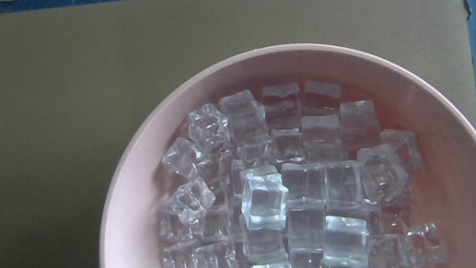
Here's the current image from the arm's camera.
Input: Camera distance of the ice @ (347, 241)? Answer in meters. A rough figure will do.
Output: 0.25
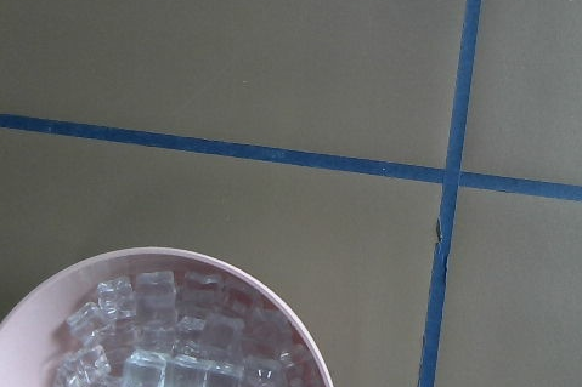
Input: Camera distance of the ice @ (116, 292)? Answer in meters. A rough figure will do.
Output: 0.33
